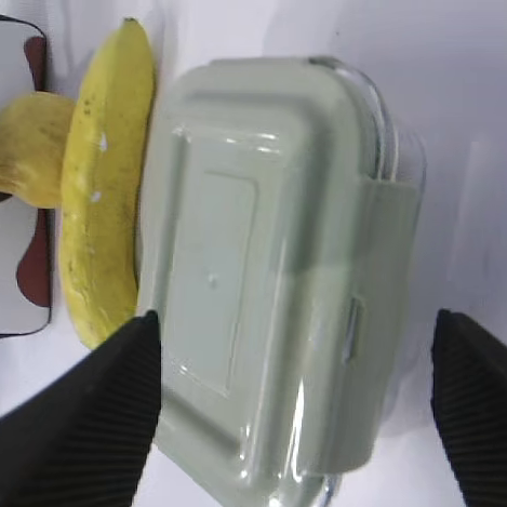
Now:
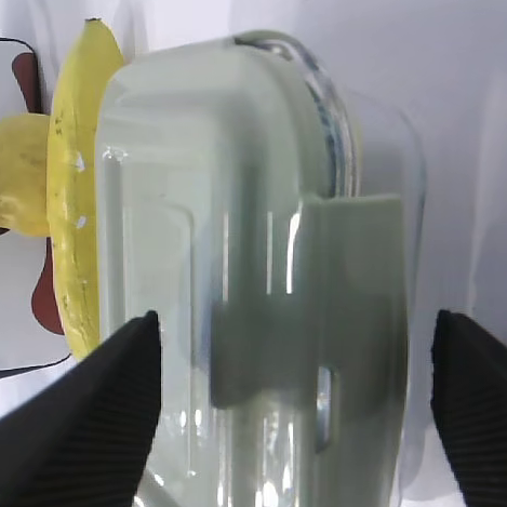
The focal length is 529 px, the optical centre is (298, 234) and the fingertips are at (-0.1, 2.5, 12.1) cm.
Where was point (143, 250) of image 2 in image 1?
[204, 209]
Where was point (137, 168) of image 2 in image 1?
[206, 146]
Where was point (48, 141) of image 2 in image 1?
[72, 119]
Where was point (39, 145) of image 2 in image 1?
[58, 122]
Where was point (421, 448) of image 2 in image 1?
[396, 395]
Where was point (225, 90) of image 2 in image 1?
[303, 95]
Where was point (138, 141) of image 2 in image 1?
[210, 126]
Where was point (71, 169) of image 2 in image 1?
[94, 147]
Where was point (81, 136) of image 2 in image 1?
[109, 119]
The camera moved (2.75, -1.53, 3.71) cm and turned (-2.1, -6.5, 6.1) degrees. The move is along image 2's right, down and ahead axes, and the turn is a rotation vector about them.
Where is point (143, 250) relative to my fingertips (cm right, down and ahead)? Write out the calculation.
Same point in image 1: (204, 209)
Lens distortion: small
Without the rotation = (204, 209) rotated by (2.1, 6.5, -6.1) degrees = (262, 197)
Disparity in x = 262 − 143 = 119 px
Pixels from centre = 262 − 298 = -36 px
Depth = (focal length × move right − pixels from centre × move ahead) / disparity = (529 × 2.75 − (-36) × 3.71) / 119 = (1454.75 − (-133.56)) / 119 = 1588.31 / 119 = 13.3 cm
Right of the camera = (x − centre x) × depth / focal length = (143 − 298) × 13.3 / 529 = -3.9 cm
Down from the camera = (y − centre y) × depth / focal length = (250 − 234) × 13.3 / 529 = 0.4 cm
From the fingertips = (right, down, depth) − fingertips = (-3.9, 0.4, 13.3) − (-0.1, 2.5, 12.1) = (-3.8, -2.1, 1.2) cm
Between the fingers? no
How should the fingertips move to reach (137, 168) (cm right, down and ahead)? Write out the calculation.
Same point in image 1: (206, 146)
Lens distortion: small
Without the rotation = (206, 146) rotated by (2.1, 6.5, -6.1) degrees = (257, 134)
Disparity in x = 257 − 137 = 120 px
Pixels from centre = 257 − 298 = -41 px
Depth = (focal length × move right − pixels from centre × move ahead) / disparity = (529 × 2.75 − (-41) × 3.71) / 120 = (1454.75 − (-152.11)) / 120 = 1606.86 / 120 = 13.4 cm
Right of the camera = (x − centre x) × depth / focal length = (137 − 298) × 13.4 / 529 = -4.1 cm
Down from the camera = (y − centre y) × depth / focal length = (168 − 234) × 13.4 / 529 = -1.7 cm
From the fingertips = (right, down, depth) − fingertips = (-4.1, -1.7, 13.4) − (-0.1, 2.5, 12.1) = (-4.0, -4.2, 1.3) cm
Between the fingers? no
